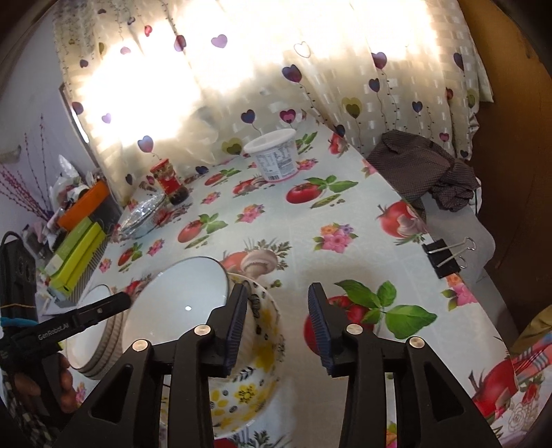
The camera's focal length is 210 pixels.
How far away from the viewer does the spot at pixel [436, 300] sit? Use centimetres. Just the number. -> 15.8
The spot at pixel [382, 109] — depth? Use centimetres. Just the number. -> 53.0
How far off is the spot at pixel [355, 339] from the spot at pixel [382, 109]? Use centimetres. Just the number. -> 70.9
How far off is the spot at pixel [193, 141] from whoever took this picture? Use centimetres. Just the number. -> 61.7
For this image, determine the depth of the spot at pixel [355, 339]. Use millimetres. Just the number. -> 70
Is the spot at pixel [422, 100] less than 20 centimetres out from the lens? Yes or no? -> No
